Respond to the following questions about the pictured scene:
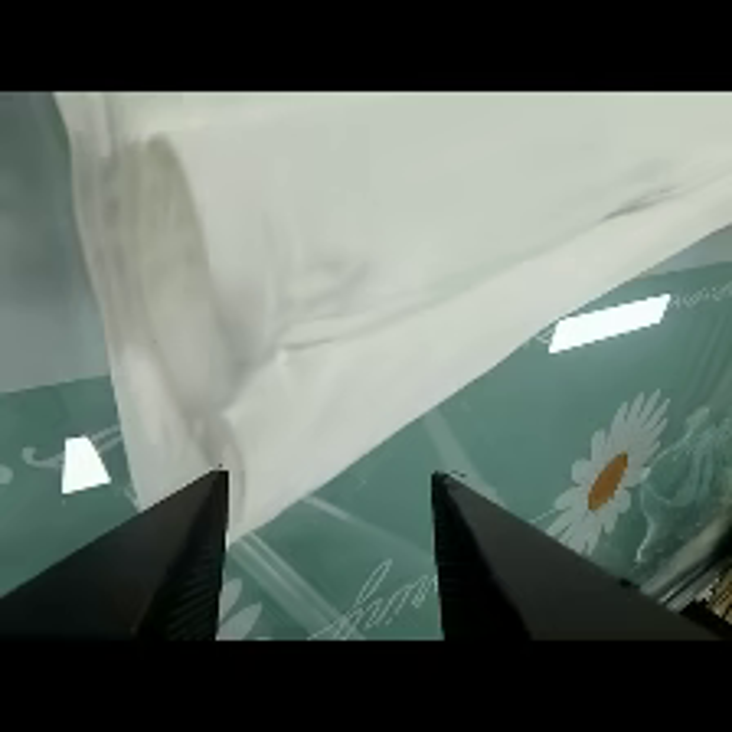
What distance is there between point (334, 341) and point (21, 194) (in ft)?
0.36

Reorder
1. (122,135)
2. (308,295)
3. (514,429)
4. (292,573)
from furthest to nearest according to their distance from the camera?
(514,429) > (292,573) > (308,295) > (122,135)

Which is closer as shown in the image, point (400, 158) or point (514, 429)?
point (400, 158)

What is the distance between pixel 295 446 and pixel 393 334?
0.162ft

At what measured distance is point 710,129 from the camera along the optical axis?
35.1 centimetres

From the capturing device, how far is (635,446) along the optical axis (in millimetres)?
458

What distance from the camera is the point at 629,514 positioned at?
1.659 feet

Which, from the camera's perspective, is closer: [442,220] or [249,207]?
[249,207]

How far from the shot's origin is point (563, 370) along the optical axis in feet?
1.17

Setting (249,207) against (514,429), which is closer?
(249,207)

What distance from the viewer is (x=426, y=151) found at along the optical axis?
0.766ft

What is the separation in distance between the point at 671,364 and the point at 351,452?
0.25 meters

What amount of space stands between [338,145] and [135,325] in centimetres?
7.2

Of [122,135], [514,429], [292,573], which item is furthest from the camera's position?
[514,429]

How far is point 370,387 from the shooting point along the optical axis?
262 millimetres

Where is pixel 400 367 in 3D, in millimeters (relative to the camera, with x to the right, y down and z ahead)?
(20, -4, 269)

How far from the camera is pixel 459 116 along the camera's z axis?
0.774 feet

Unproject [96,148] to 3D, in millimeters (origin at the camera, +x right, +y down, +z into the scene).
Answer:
(-51, -48, 164)

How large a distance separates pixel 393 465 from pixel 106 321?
5.49 inches

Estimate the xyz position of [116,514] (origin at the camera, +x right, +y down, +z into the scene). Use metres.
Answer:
(-0.061, 0.037, 0.211)

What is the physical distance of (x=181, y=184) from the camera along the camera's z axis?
18.2 centimetres

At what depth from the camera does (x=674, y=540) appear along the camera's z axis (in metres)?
0.61
